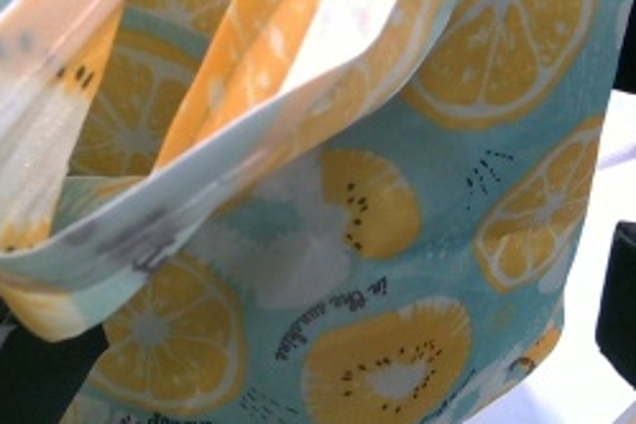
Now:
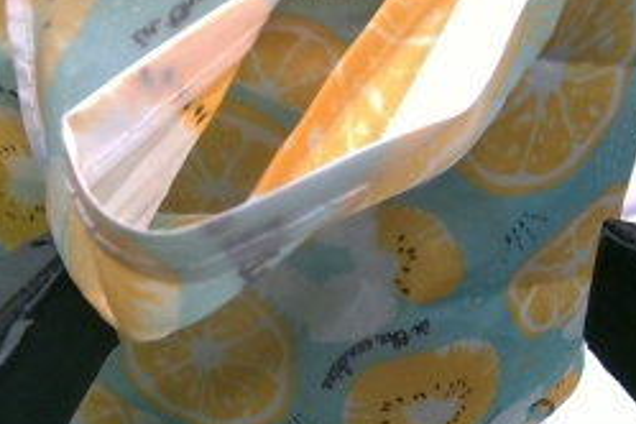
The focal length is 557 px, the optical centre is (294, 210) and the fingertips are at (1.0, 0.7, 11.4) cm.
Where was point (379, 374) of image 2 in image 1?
[336, 341]
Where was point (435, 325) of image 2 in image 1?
[394, 283]
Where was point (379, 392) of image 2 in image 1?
[338, 360]
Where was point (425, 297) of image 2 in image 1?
[380, 252]
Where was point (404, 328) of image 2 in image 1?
[360, 288]
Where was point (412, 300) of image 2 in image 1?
[366, 256]
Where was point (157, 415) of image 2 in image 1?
[102, 399]
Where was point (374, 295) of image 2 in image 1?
[324, 253]
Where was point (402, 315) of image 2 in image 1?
[356, 274]
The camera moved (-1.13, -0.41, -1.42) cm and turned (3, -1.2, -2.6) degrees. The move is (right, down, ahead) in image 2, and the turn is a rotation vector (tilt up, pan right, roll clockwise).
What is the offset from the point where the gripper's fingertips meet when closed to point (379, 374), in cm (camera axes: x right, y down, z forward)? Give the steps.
Match in image 1: (336, 341)
Lens distortion: small
With the camera's turn undone = (336, 341) rotated by (-3, 1.2, 2.6) degrees = (342, 375)
Disparity in x = 342 - 379 = -37 px
Pixels from centre = 342 - 294 = 48 px
Depth = (focal length · move right - pixels from centre · move ahead) / disparity = (557 · (-1.13) - 48 · (-1.42)) / (-37) = (-629.41 - (-68.16)) / (-37) = -561.25 / (-37) = 15.2 cm
Right of the camera = (x - centre x) · depth / focal length = (379 - 294) · 15.2 / 557 = 2.3 cm
Down from the camera = (y - centre y) · depth / focal length = (374 - 210) · 15.2 / 557 = 4.5 cm
Offset = (right, down, depth) - fingertips = (2.3, 4.5, 15.2) - (1.0, 0.7, 11.4) = (1.3, 3.8, 3.8) cm
Would closing now pinch that exact spot? no
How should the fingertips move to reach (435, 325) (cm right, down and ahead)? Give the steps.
Match in image 1: (394, 283)
Lens distortion: small
With the camera's turn undone = (394, 283) rotated by (-3, 1.2, 2.6) degrees = (403, 318)
Disparity in x = 403 - 435 = -32 px
Pixels from centre = 403 - 294 = 109 px
Depth = (focal length · move right - pixels from centre · move ahead) / disparity = (557 · (-1.13) - 109 · (-1.42)) / (-32) = (-629.41 - (-154.78)) / (-32) = -474.63 / (-32) = 14.8 cm
Right of the camera = (x - centre x) · depth / focal length = (435 - 294) · 14.8 / 557 = 3.7 cm
Down from the camera = (y - centre y) · depth / focal length = (325 - 210) · 14.8 / 557 = 3.1 cm
Offset = (right, down, depth) - fingertips = (3.7, 3.1, 14.8) - (1.0, 0.7, 11.4) = (2.7, 2.4, 3.4) cm
Would closing now pinch that exact spot? no
